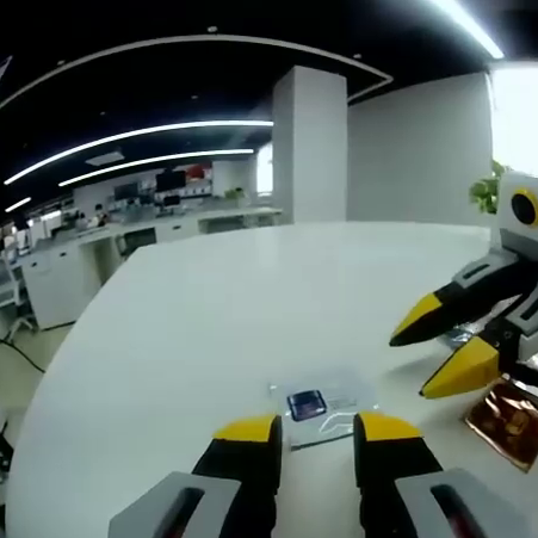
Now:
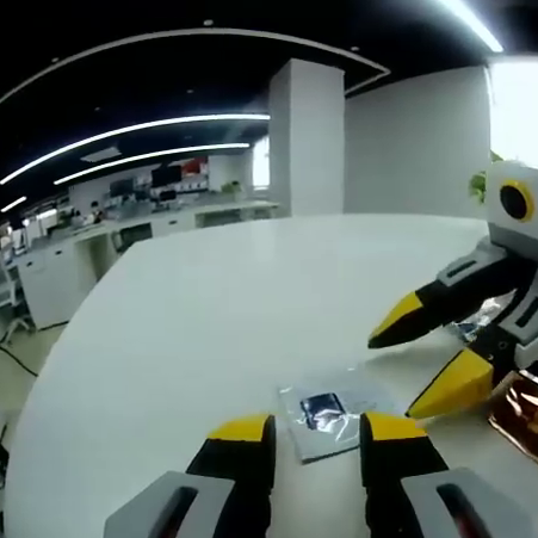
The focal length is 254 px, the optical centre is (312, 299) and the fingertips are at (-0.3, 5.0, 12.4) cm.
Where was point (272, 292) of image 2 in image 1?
[271, 297]
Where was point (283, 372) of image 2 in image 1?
[281, 374]
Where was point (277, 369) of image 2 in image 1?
[276, 371]
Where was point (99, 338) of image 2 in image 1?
[106, 337]
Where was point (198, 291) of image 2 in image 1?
[201, 295]
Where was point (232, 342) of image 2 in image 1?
[230, 343]
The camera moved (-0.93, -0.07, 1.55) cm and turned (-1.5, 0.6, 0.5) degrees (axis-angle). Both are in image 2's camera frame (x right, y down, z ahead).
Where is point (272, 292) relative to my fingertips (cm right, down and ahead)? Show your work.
Match in image 1: (271, 297)
Lens distortion: small
Corrected for the turn = (271, 297) rotated by (1.5, -0.6, -0.5) degrees = (268, 291)
Parallax in x = 268 − 272 = -4 px, too small to triangulate
Depth by eye ≈ 27.3 cm
Right of the camera = (x − centre x) × depth / focal length = (272 − 312) × 27.3 / 254 = -4.3 cm
Down from the camera = (y − centre y) × depth / focal length = (292 − 299) × 27.3 / 254 = -0.8 cm
Offset = (right, down, depth) − fingertips = (-4.3, -0.8, 27.3) − (-0.3, 5.0, 12.4) = (-4.0, -5.8, 14.9) cm
If I closed now, would that point be between the fingertips? no
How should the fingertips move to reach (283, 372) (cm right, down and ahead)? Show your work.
Match in image 1: (281, 374)
Lens distortion: small
Corrected for the turn = (281, 374) rotated by (1.5, -0.6, -0.5) degrees = (279, 367)
Parallax in y = 367 − 372 = -5 px, too small to triangulate
Depth by eye ≈ 16.0 cm
Right of the camera ≈ -1.9 cm
Down from the camera ≈ 4.8 cm
Offset = (right, down, depth) − fingertips = (-1.9, 4.8, 16.0) − (-0.3, 5.0, 12.4) = (-1.6, -0.2, 3.6) cm
If I closed now, would that point be between the fingertips? no
